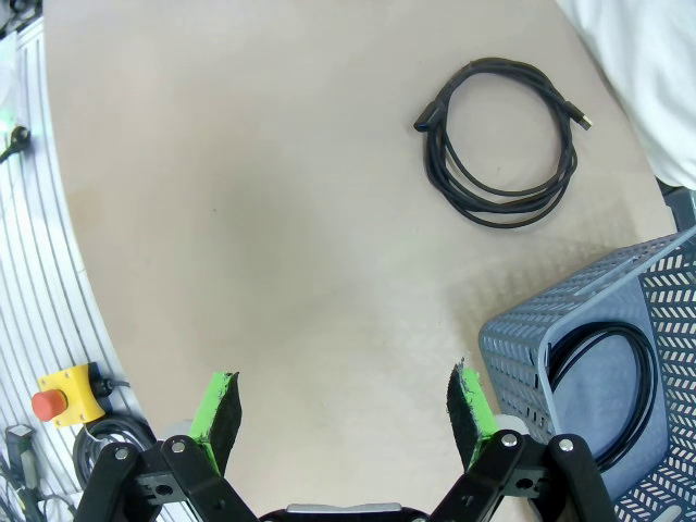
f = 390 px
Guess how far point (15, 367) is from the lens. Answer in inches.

17.4 inches.

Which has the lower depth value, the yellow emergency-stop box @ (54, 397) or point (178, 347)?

Point (178, 347).

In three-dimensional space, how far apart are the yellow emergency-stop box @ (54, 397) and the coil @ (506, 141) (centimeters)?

58.2 centimeters.

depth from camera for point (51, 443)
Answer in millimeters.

439 millimeters.

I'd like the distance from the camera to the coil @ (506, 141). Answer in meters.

0.342 meters.

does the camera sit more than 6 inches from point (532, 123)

Yep.

